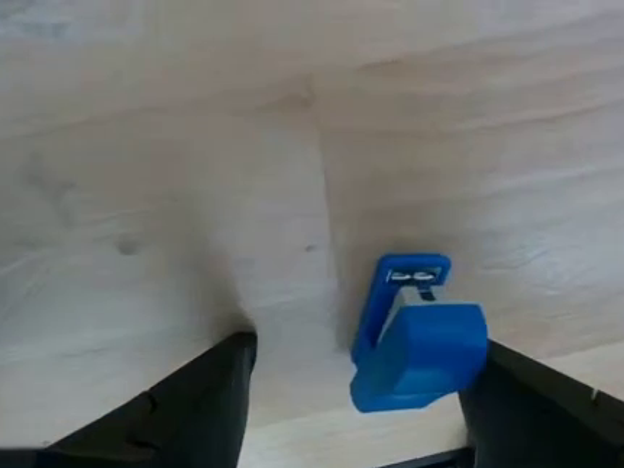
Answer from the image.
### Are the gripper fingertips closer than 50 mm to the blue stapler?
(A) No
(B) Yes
B

